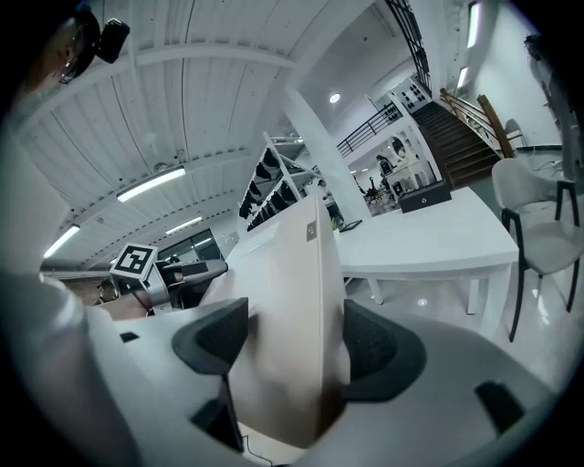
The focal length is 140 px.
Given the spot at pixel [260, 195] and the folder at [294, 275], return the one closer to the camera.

The folder at [294, 275].

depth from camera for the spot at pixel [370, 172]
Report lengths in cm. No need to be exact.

552 centimetres.

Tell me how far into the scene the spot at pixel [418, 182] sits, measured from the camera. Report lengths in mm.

2202 millimetres.

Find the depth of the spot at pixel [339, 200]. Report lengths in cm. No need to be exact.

153 centimetres.

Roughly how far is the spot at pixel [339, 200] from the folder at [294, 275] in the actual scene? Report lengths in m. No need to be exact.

1.57 metres.

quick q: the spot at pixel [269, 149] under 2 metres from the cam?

Yes.

